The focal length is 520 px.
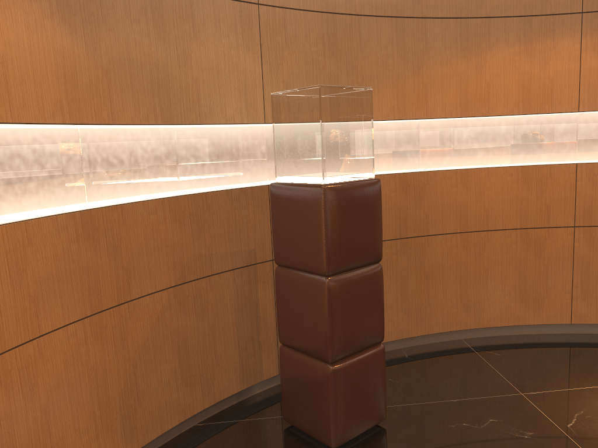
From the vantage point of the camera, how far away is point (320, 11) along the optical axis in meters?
3.56

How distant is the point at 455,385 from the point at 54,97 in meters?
3.04

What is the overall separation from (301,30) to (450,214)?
185 cm

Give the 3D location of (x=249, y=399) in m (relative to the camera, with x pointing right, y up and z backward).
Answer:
(-0.34, -1.20, -3.53)

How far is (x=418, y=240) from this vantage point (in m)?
4.12

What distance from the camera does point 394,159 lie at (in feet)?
13.0

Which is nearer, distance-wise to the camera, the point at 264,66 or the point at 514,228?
the point at 264,66

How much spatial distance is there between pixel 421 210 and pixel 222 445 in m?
2.26

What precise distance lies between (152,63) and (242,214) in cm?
106

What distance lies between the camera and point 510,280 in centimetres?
431

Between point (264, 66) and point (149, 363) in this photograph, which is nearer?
point (149, 363)

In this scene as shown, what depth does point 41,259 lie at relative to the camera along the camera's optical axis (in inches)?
89.1

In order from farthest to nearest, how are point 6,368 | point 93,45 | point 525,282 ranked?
point 525,282, point 93,45, point 6,368

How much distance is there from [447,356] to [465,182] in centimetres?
139

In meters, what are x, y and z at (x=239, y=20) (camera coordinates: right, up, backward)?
(-0.37, 1.26, -3.20)

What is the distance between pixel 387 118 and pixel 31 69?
97.6 inches

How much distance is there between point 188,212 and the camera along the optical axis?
304 centimetres

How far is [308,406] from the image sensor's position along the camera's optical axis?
9.67 ft

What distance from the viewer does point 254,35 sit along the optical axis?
3.28 meters

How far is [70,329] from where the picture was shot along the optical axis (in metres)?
2.42

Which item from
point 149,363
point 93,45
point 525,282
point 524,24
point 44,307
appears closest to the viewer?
point 44,307

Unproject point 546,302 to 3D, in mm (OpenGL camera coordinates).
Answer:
(2073, -658, -4341)

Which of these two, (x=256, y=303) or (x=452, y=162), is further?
(x=452, y=162)
